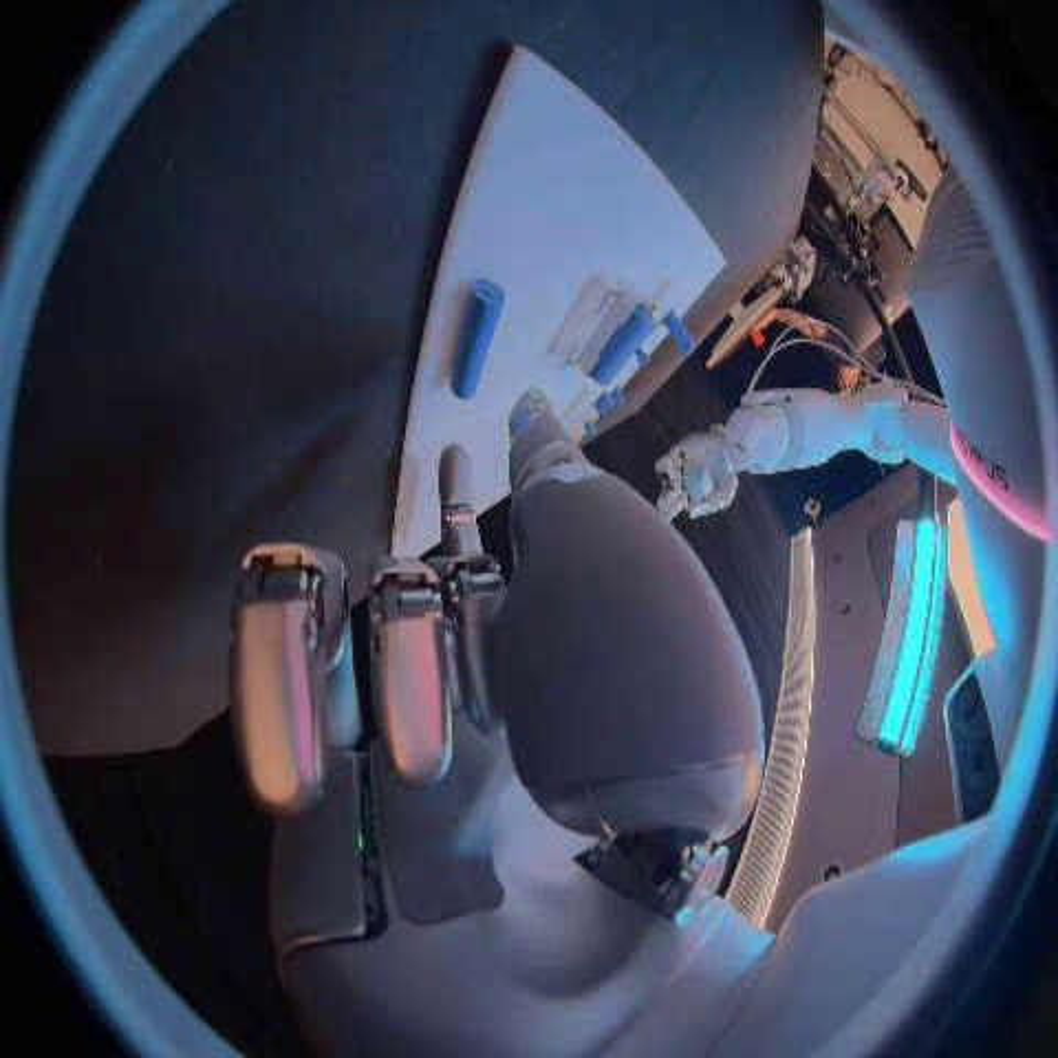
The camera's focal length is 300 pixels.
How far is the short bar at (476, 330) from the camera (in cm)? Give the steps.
Real size ≈ 4.9 cm
Edges: (460, 397), (489, 280)
Size in the image = √((489 - 460)² + (397 - 280)²) = 121 px
Distance = focal length × real size / size in the image = 300 × 4.9 / 121 = 12.1 cm
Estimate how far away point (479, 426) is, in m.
0.222
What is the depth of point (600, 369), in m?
0.222
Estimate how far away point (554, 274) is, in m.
0.136
